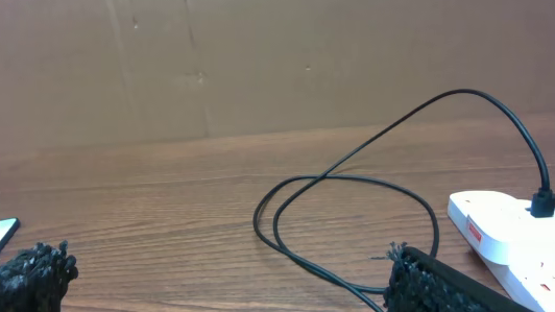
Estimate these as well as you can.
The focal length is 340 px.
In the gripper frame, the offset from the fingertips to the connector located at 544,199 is 243 millimeters to the right, 80 millimeters down and 149 millimeters forward.
